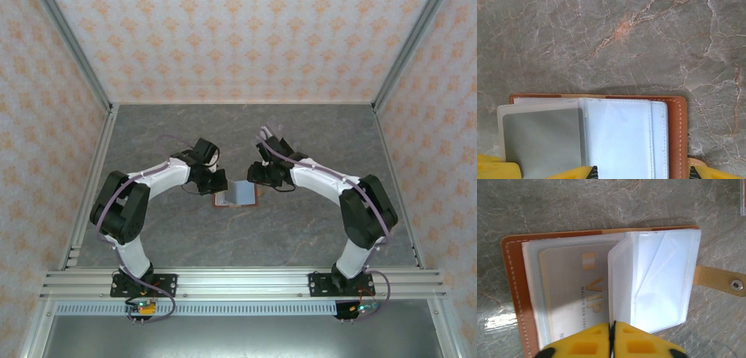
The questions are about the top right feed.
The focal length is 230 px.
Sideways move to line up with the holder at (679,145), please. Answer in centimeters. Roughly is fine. 2 cm right.
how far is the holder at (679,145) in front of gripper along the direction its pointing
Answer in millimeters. Approx. 50 mm.
